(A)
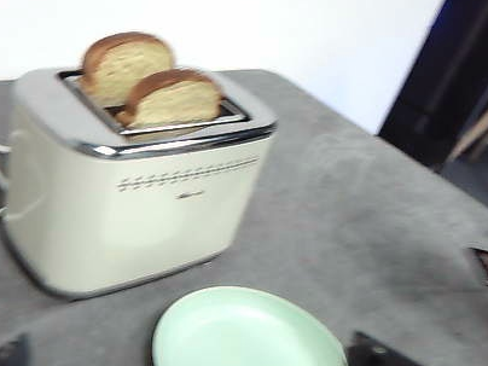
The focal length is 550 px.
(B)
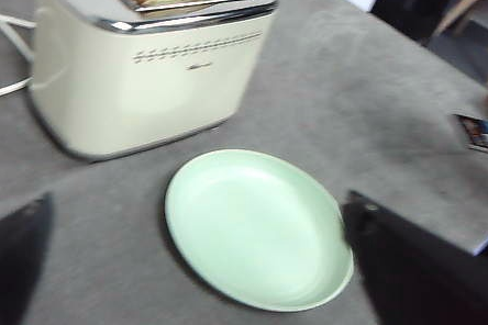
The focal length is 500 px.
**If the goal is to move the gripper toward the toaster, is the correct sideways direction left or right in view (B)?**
Left

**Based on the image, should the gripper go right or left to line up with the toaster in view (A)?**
Left

